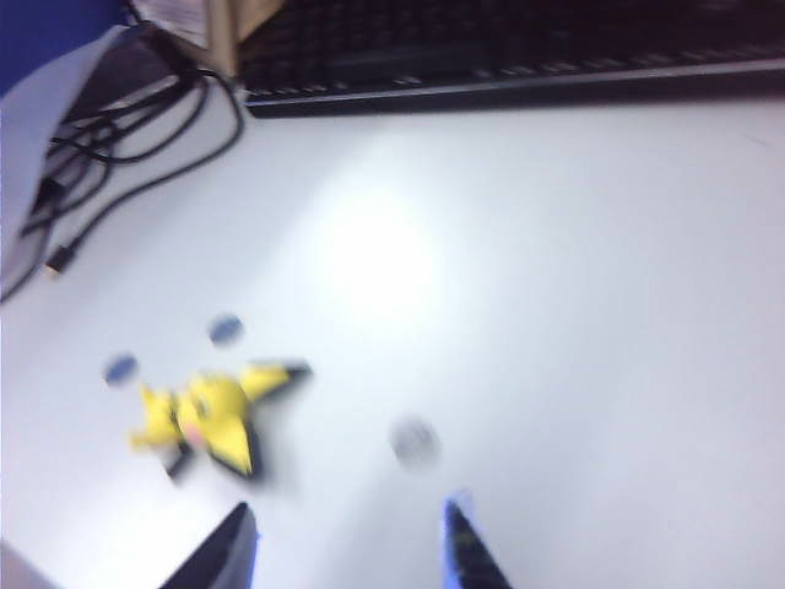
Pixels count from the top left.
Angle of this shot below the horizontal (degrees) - 51°
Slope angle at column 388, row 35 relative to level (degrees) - 3°
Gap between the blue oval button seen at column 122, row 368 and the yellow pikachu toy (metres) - 0.039 metres
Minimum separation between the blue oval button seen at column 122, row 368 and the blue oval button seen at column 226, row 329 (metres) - 0.042 metres
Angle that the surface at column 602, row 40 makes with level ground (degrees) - 28°
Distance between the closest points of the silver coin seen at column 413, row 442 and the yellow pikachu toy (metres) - 0.053 metres
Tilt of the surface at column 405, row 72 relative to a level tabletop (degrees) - 73°
